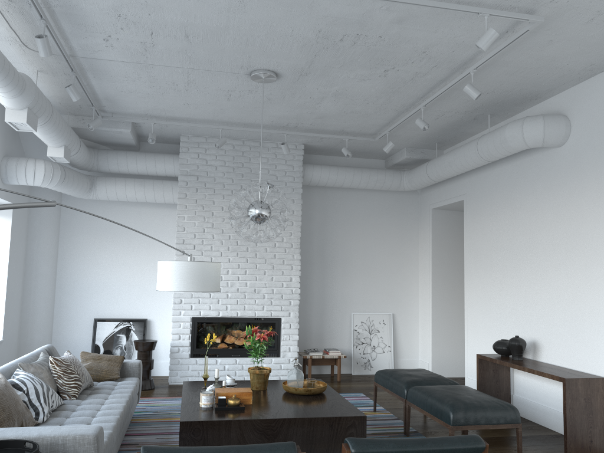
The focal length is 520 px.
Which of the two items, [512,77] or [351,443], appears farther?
[512,77]

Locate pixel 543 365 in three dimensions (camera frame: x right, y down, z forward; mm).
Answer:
(2256, 1297, 4885)

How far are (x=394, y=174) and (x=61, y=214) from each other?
4.67 meters

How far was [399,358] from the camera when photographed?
7.84 metres

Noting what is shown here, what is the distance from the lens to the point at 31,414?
10.8 feet

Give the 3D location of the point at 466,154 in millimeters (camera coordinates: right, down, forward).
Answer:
(1863, -819, 5931)

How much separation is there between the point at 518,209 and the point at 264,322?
342 centimetres

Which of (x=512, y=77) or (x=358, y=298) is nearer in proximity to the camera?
(x=512, y=77)

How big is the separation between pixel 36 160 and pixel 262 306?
3200 millimetres

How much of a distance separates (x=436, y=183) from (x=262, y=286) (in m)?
2.94

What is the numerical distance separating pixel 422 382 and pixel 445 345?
2976 millimetres

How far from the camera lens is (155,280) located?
722cm

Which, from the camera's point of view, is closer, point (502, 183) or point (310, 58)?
point (310, 58)

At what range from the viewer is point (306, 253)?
7.69 metres

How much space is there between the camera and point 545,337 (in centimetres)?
513

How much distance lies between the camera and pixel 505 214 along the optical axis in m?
5.89

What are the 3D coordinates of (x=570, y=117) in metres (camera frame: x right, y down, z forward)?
(2.53, -1.03, 4.93)

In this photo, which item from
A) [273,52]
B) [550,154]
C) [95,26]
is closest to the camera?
[95,26]

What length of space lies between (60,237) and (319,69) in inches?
174

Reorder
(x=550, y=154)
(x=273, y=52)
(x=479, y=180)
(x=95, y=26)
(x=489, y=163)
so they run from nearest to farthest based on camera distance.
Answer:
(x=95, y=26) < (x=273, y=52) < (x=550, y=154) < (x=489, y=163) < (x=479, y=180)

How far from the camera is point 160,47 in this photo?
169 inches

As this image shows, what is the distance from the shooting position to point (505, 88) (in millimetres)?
5002

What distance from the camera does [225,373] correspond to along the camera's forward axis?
6.72 meters
